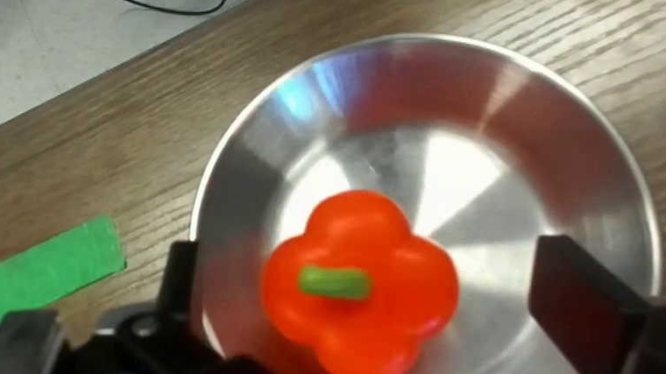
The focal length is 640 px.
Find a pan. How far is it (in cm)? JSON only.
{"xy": [466, 205], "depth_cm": 21.5}
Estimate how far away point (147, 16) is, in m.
0.996
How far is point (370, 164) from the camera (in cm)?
22.5
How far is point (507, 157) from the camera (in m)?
0.213
